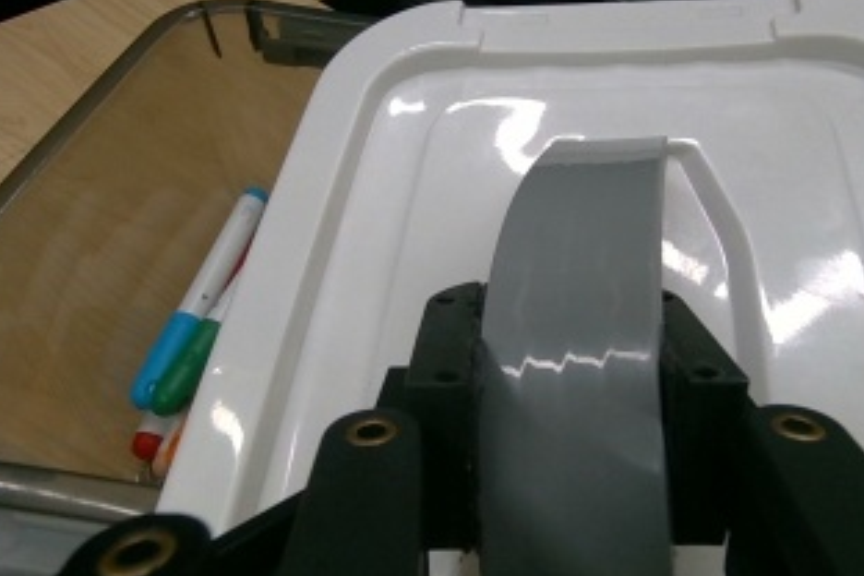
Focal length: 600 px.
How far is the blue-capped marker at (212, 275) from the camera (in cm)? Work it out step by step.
Physical size ≈ 12.9 cm
Endpoints: (136, 406), (262, 191)
Size in pixels = √((262 - 136)² + (406 - 191)²) = 249 px
Distance = focal length · physical size / size in pixels = 600 · 12.9 / 249 = 31.1 cm
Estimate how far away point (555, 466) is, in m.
0.07
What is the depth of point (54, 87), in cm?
43.1
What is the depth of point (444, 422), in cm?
7.3
